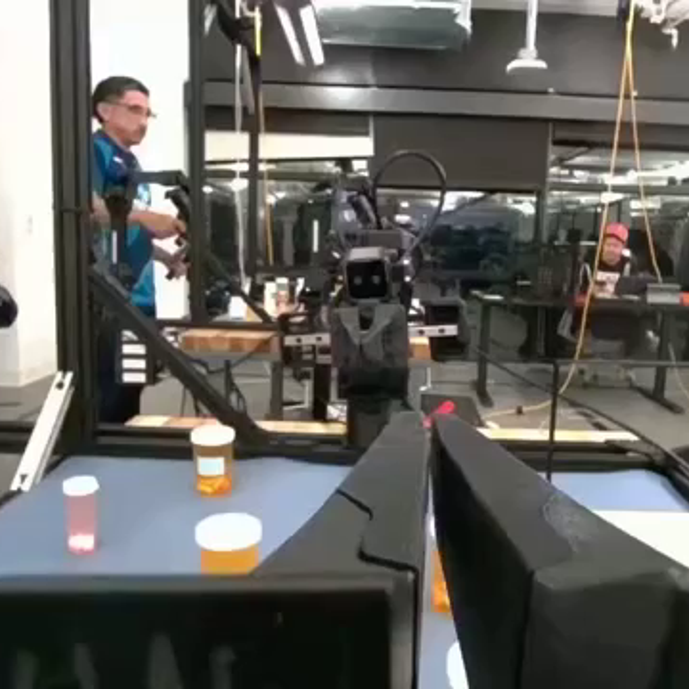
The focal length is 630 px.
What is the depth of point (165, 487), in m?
0.679
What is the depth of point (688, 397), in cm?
428.1
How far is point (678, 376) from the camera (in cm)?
458.2
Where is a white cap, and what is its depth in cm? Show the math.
Pixel: (224, 533)
Edge pixels: (196, 532), (261, 532)
Span in the image = 261 - 196 = 65 px
Actual span: about 4.6 cm
Depth = focal length * actual span / span in the image = 630 * 4.6 / 65 = 44.6 cm
